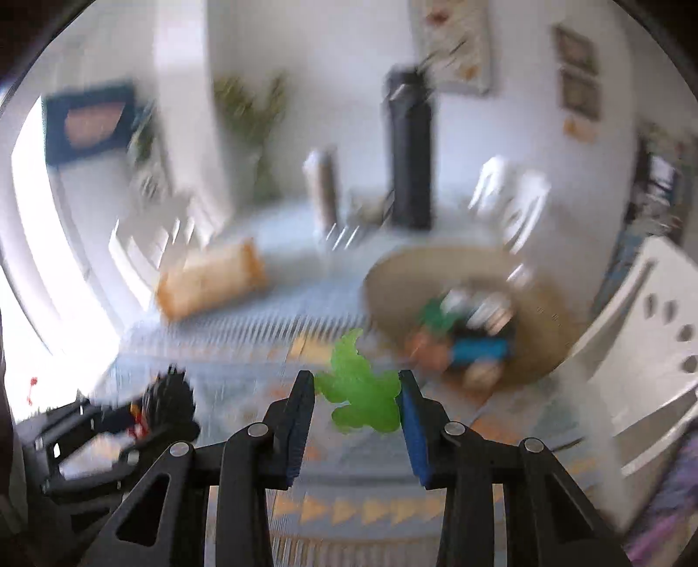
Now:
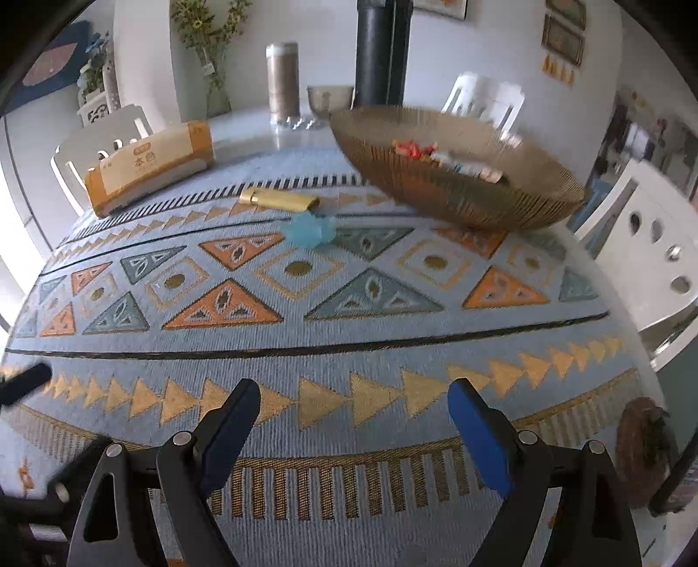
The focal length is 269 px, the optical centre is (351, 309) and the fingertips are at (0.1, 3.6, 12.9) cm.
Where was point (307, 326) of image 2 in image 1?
[343, 463]
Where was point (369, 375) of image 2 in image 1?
[377, 498]
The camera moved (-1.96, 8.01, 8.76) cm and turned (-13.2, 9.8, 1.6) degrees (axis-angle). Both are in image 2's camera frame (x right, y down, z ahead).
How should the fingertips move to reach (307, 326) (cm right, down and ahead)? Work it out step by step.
In image 1: (343, 463)
Lens distortion: too large to triangulate
Depth: about 15.5 cm
Right of the camera = (x - centre x) * depth / focal length = (307 - 351) * 15.5 / 269 = -2.5 cm
Down from the camera = (y - centre y) * depth / focal length = (326 - 309) * 15.5 / 269 = 1.0 cm
From the fingertips = (right, down, depth) - fingertips = (-2.5, 1.0, 15.5) - (0.1, 3.6, 12.9) = (-2.6, -2.6, 2.6) cm
Would the fingertips close on that exact spot? no
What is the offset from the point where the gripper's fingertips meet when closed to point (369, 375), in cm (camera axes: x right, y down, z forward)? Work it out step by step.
In image 1: (377, 498)
Lens distortion: too large to triangulate
Depth: about 13.7 cm
Right of the camera = (x - centre x) * depth / focal length = (369 - 351) * 13.7 / 269 = 0.9 cm
Down from the camera = (y - centre y) * depth / focal length = (375 - 309) * 13.7 / 269 = 3.4 cm
From the fingertips = (right, down, depth) - fingertips = (0.9, 3.4, 13.7) - (0.1, 3.6, 12.9) = (0.8, -0.2, 0.8) cm
Would the fingertips close on that exact spot? maybe
